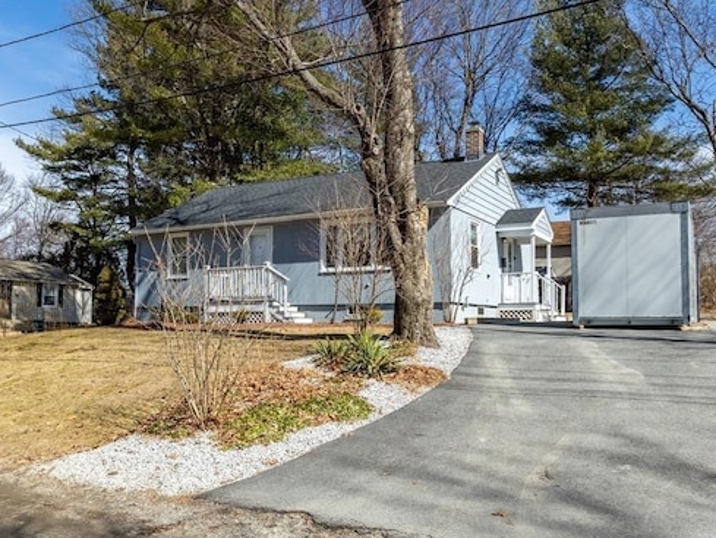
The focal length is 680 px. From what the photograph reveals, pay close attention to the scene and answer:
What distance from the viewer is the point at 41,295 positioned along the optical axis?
37579 mm

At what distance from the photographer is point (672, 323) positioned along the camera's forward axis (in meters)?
12.9

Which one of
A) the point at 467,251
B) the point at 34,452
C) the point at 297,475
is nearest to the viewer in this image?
the point at 297,475

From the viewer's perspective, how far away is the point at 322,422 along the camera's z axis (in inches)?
287

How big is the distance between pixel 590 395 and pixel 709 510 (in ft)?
11.1

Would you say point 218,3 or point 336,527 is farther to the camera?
point 218,3

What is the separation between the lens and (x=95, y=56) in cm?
3019

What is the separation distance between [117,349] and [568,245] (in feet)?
74.0

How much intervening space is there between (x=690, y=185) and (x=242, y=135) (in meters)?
18.9

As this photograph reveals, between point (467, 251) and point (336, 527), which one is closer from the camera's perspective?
point (336, 527)

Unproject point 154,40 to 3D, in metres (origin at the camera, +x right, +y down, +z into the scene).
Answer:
(-7.26, -8.16, 24.35)

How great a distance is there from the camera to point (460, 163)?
2070 cm

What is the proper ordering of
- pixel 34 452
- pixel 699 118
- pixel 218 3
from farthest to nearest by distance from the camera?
pixel 699 118 → pixel 218 3 → pixel 34 452

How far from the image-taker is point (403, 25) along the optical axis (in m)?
11.7

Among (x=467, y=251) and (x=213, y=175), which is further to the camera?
(x=213, y=175)

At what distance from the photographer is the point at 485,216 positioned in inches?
792

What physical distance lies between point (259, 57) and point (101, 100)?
71.4 feet

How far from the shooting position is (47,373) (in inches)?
438

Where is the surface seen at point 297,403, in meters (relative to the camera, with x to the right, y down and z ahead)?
(-0.68, 1.52, 7.73)

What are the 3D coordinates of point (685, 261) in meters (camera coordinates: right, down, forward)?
(6.17, -0.14, 12.65)

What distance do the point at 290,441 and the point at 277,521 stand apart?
6.32 feet

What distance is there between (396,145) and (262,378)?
4446mm

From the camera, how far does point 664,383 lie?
326 inches
